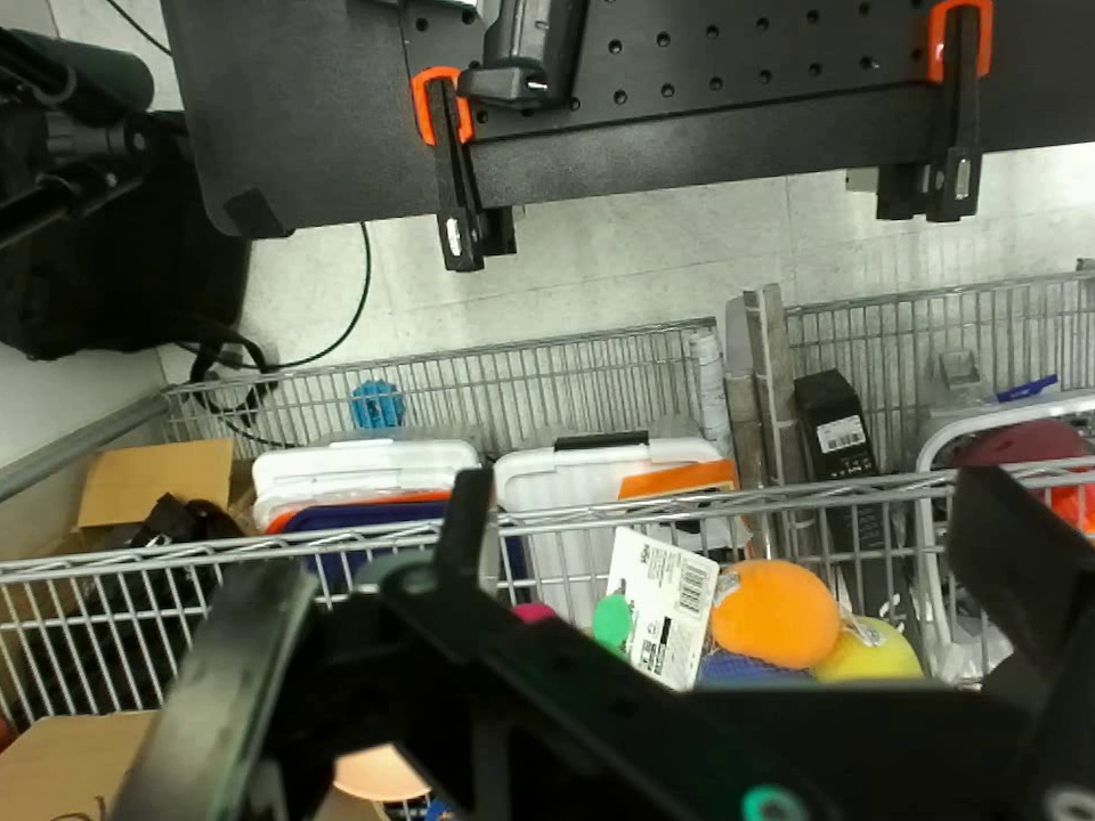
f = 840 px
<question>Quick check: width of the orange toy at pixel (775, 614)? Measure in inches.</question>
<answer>The true width of the orange toy at pixel (775, 614) is 3.1 inches.</answer>
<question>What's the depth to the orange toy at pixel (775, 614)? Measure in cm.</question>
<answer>The camera sees the orange toy at pixel (775, 614) at a depth of 52.9 centimetres.</answer>
